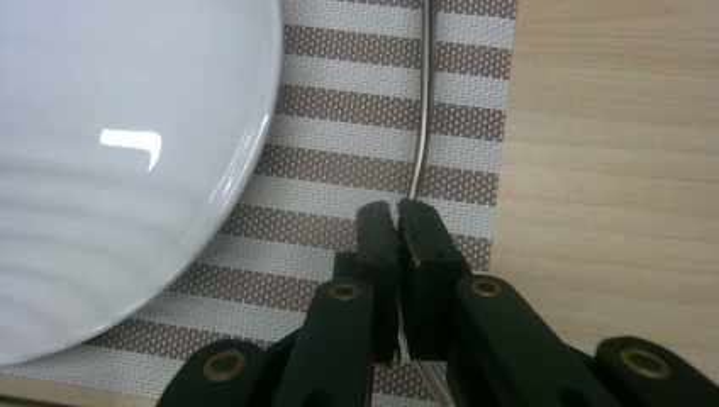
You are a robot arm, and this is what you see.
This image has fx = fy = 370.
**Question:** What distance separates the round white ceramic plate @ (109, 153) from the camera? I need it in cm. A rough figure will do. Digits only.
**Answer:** 13

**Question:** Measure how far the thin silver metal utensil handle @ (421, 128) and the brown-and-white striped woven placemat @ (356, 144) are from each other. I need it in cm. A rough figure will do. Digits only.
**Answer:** 2

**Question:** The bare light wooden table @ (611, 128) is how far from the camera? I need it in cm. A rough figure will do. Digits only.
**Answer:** 13

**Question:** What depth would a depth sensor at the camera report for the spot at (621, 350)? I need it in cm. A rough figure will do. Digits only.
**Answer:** 6

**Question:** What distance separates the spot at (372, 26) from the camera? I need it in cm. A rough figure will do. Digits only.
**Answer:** 13

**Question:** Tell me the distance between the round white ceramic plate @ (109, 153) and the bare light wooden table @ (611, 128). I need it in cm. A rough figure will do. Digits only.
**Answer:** 18

